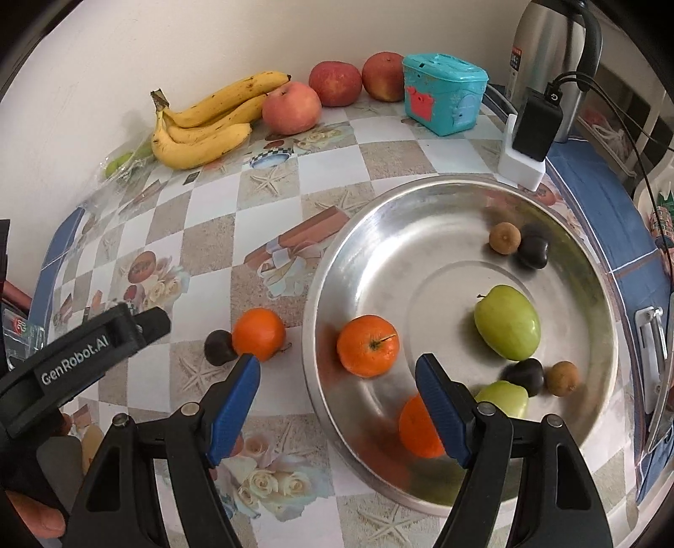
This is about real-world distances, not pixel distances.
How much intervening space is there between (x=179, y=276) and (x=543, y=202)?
1.230 feet

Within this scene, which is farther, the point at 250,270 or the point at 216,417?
the point at 250,270

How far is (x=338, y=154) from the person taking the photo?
0.24m

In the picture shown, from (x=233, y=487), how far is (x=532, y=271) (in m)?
0.29

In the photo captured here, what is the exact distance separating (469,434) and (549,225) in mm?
187

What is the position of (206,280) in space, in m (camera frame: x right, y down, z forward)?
(-0.115, -0.009, 0.210)

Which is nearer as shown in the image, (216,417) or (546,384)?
(216,417)

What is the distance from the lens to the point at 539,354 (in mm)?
142

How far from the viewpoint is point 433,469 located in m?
0.12

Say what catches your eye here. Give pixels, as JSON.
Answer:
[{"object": "cream wall", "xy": [105, 51]}]

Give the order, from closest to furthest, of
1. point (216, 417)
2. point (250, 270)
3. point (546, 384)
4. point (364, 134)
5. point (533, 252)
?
point (216, 417) → point (546, 384) → point (533, 252) → point (250, 270) → point (364, 134)

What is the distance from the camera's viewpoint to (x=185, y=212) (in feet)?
0.82

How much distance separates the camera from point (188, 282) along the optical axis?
0.698 feet

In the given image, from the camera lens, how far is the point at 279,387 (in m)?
0.17

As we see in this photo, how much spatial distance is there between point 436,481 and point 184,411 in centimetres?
13.9

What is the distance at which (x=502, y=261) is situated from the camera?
17.5cm

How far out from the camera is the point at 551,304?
0.15 m

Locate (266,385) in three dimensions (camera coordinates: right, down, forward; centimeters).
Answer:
(-4.8, 6.7, 16.8)
